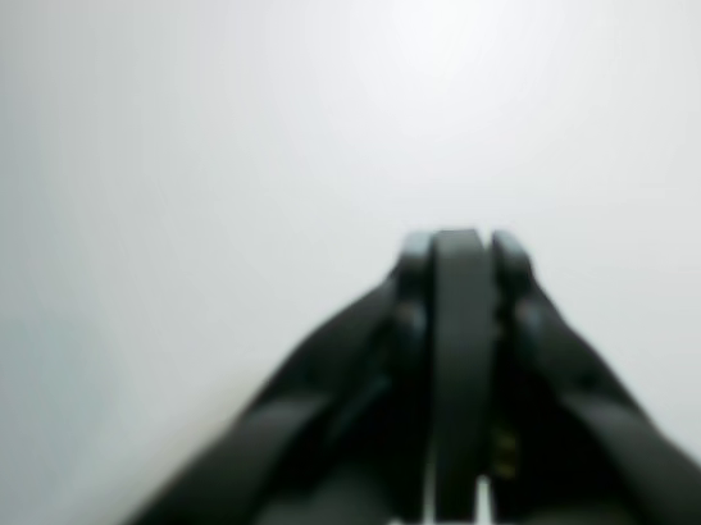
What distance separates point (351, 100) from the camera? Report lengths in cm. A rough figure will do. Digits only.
18
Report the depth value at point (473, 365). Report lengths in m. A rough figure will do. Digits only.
0.09
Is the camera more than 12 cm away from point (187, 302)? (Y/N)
Y
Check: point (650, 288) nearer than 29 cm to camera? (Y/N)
Y
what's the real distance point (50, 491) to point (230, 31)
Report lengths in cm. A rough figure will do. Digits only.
12
